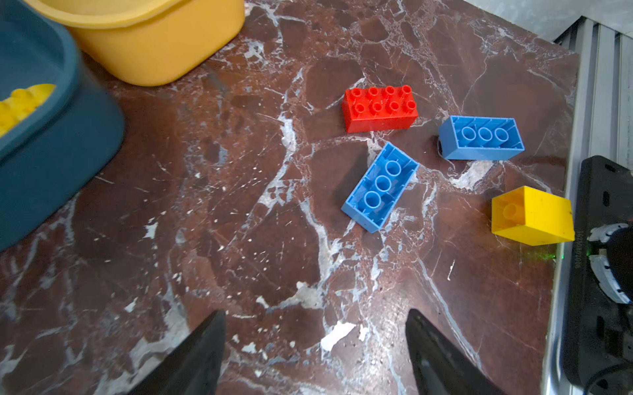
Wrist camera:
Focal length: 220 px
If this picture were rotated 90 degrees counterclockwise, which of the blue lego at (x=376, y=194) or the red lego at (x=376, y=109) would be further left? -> the red lego
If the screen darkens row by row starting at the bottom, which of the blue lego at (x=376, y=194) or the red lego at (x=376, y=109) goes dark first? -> the blue lego
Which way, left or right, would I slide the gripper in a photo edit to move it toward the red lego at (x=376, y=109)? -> right
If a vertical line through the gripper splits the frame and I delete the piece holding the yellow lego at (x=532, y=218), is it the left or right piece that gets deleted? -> right
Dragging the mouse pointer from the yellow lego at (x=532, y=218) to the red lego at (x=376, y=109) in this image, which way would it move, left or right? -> left
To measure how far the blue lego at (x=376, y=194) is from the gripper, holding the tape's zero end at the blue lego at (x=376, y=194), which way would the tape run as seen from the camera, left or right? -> left
